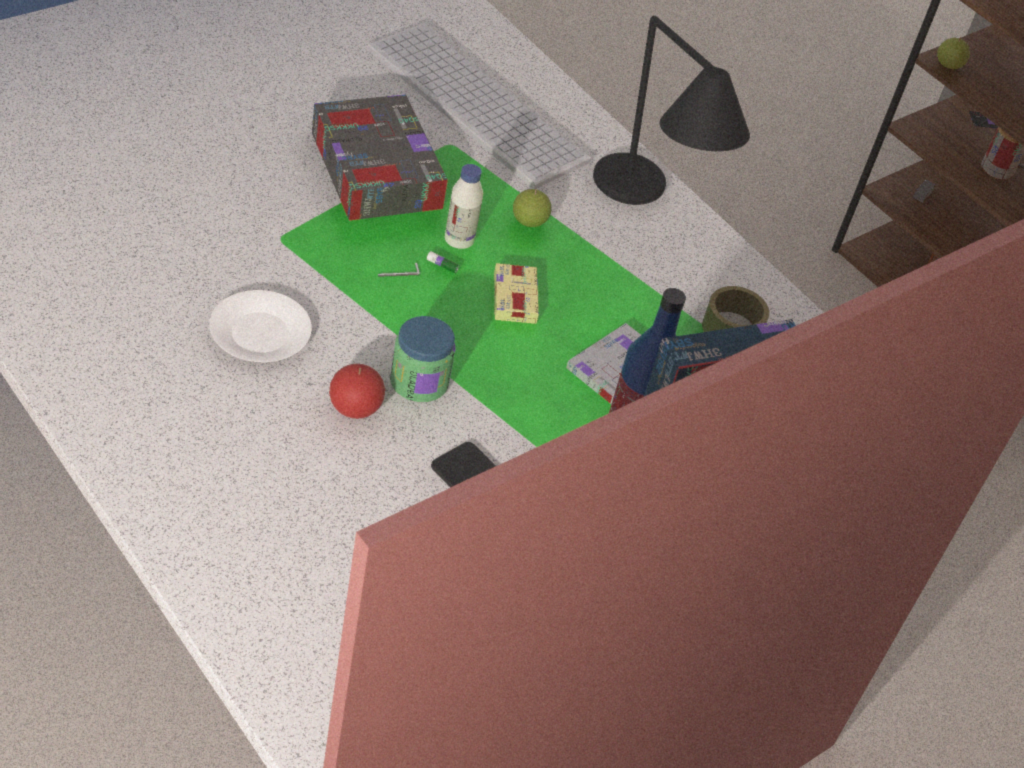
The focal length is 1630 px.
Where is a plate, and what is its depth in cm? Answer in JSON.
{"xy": [260, 326], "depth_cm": 235.0}
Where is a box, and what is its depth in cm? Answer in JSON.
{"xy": [516, 293], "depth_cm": 245.3}
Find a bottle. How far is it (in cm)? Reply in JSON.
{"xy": [464, 208], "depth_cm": 247.5}
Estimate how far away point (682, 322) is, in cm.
249.8
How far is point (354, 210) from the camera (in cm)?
252.5
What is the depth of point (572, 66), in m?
4.277
